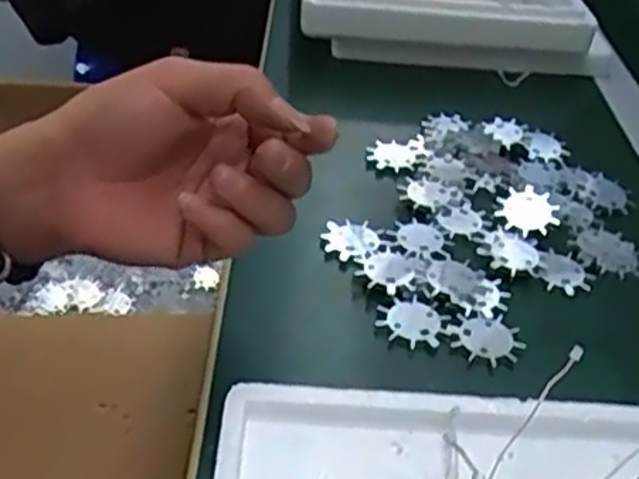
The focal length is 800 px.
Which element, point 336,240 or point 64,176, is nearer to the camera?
point 64,176

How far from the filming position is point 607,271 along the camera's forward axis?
484mm

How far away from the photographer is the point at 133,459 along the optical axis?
676 millimetres

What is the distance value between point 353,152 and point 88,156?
10.59 inches

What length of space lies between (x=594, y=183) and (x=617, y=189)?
1.6cm

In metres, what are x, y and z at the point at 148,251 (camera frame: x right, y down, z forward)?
(-0.076, 0.005, 0.359)

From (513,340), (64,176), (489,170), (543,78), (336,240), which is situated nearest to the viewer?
(64,176)

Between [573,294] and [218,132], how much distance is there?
23.2cm

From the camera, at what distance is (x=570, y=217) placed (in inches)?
20.36

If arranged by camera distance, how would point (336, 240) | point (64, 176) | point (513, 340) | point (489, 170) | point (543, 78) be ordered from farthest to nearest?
1. point (543, 78)
2. point (489, 170)
3. point (336, 240)
4. point (513, 340)
5. point (64, 176)

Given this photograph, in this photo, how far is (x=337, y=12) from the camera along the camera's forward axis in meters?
0.65

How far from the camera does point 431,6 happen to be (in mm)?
670

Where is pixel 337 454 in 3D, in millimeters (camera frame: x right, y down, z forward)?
(8, 94, 348)

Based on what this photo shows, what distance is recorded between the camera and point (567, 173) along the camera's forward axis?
1.857 ft

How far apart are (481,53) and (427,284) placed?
30.9 centimetres

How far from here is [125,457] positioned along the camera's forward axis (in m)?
0.68

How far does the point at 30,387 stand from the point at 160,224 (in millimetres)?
418

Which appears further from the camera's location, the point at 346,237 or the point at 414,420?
the point at 346,237

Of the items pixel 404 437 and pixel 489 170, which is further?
pixel 489 170

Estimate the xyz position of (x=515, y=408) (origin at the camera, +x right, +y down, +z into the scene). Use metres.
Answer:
(0.090, 0.078, 0.362)

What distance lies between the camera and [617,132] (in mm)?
665

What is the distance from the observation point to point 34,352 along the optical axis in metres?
0.72

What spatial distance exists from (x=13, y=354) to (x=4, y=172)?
412 mm
